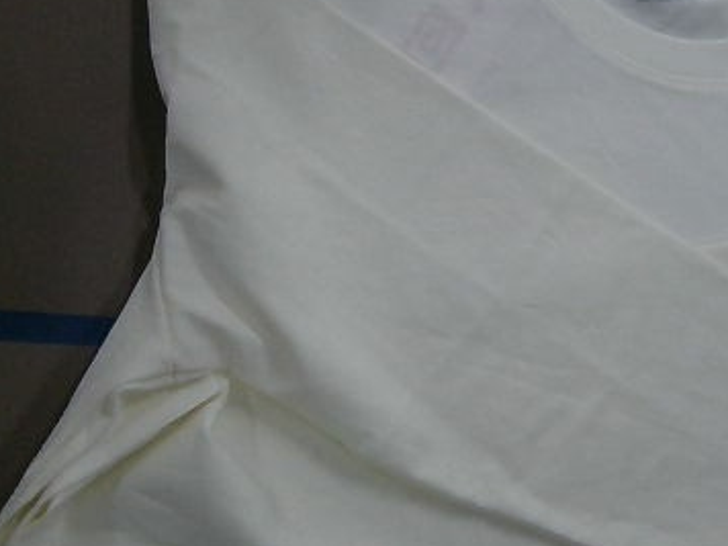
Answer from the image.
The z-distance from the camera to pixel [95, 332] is 33.1 cm.
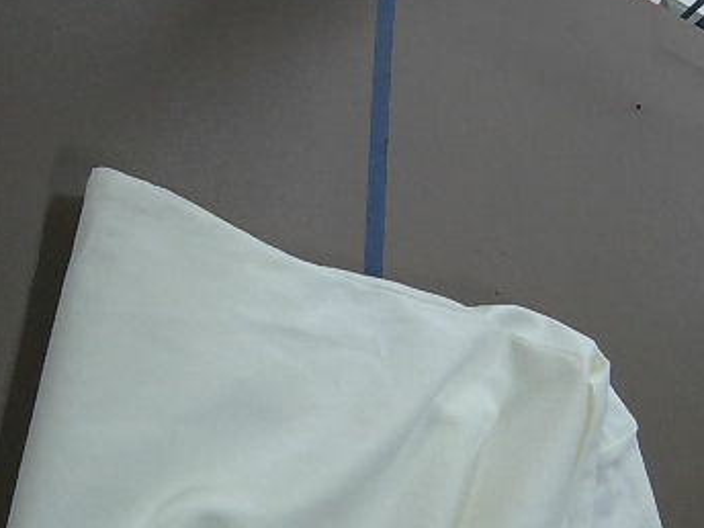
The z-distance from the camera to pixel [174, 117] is 36.7 cm.
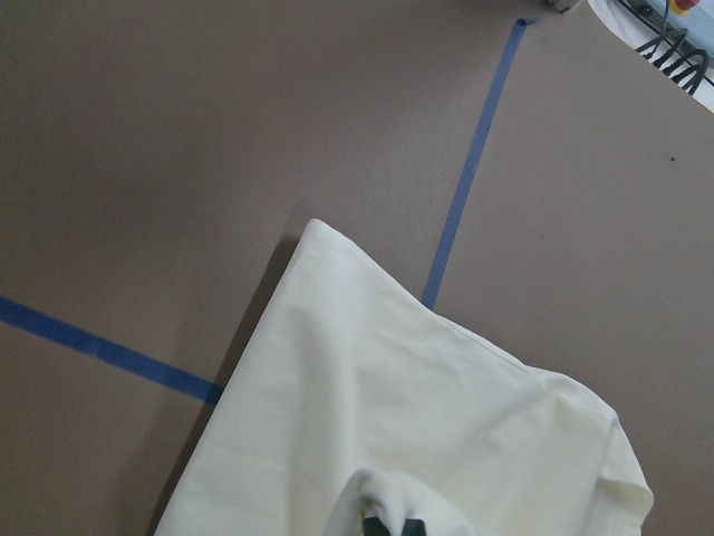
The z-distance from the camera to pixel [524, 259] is 37.3 cm.
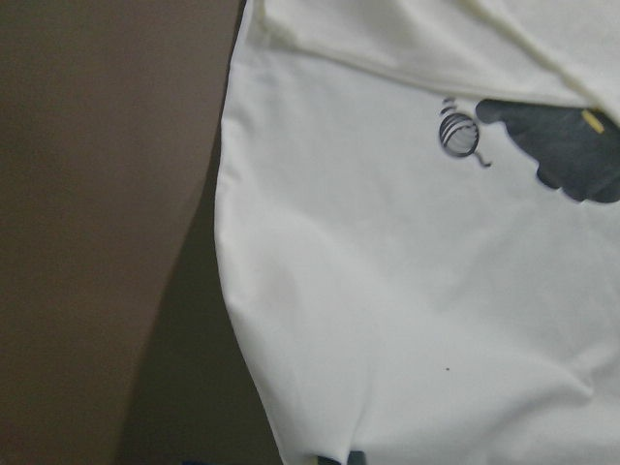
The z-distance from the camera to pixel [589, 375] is 31.0 cm.
